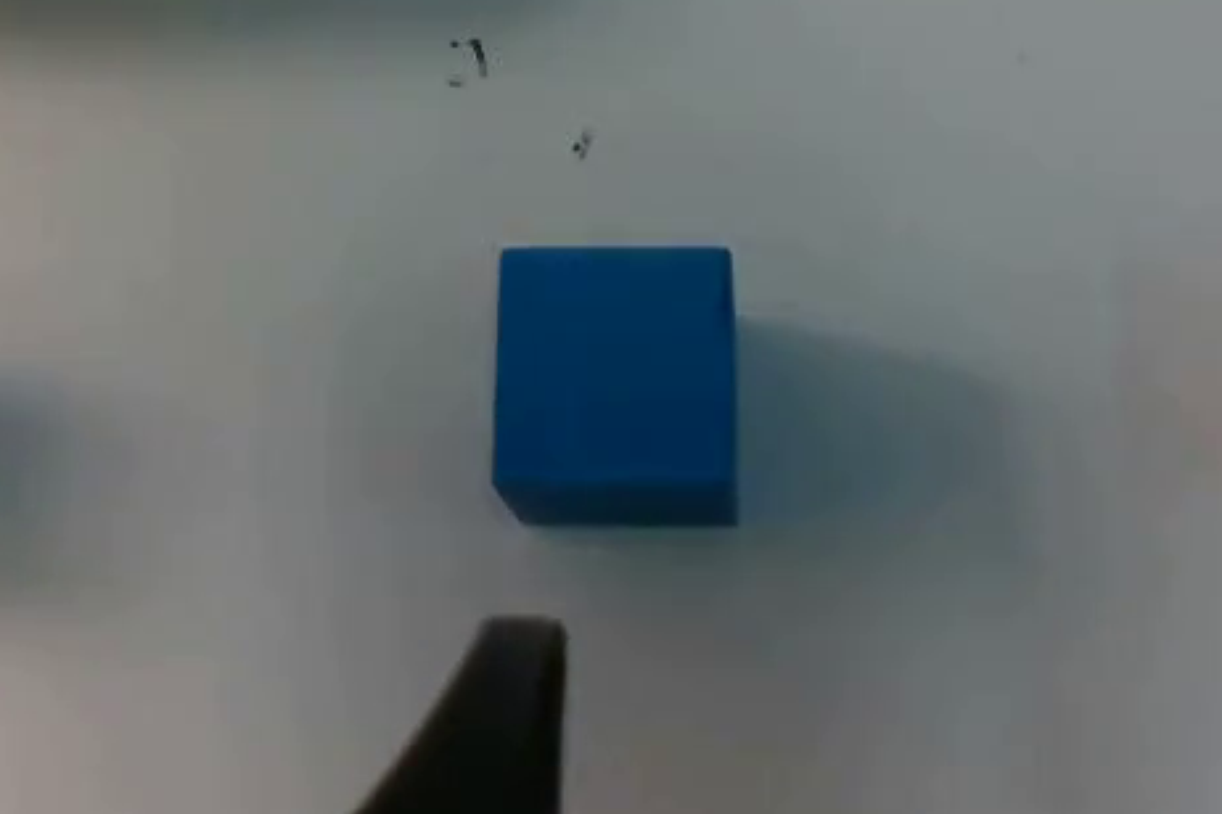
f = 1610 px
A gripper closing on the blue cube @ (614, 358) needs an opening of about 48 mm.
